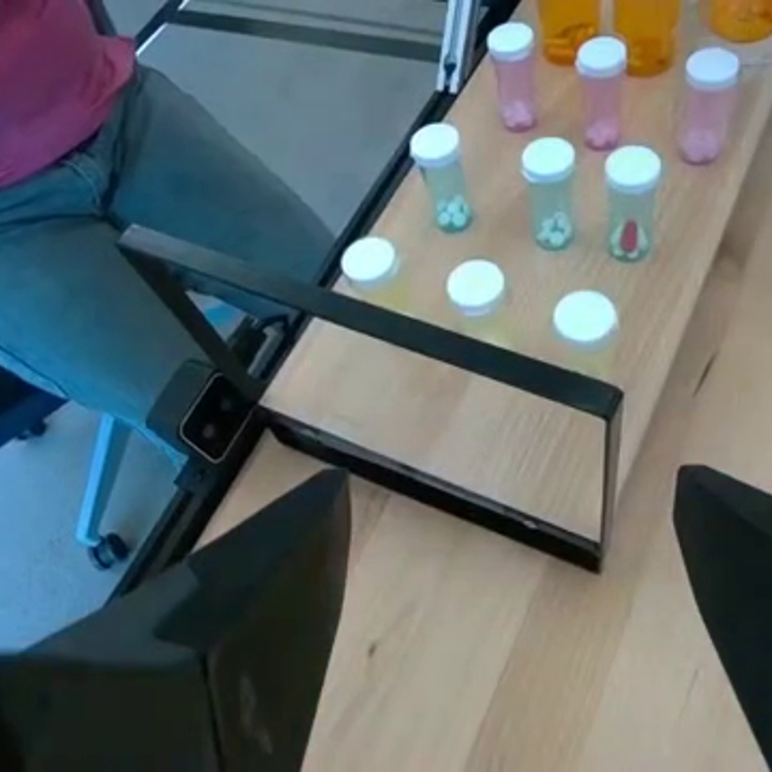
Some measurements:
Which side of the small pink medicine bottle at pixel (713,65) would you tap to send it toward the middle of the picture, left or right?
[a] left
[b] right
b
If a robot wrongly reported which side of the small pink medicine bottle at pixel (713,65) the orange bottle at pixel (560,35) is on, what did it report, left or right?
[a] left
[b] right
b
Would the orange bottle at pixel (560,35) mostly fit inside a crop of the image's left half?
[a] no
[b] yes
a
